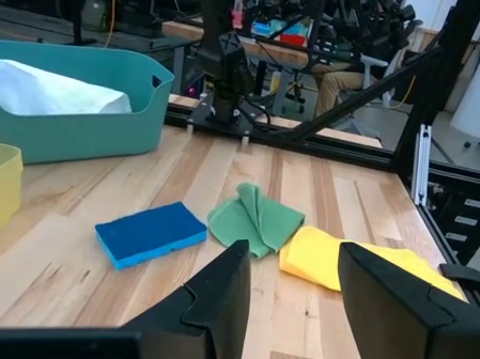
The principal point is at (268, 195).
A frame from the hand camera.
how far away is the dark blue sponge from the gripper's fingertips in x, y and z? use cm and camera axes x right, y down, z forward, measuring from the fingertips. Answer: -13.0, 1.9, 29.4
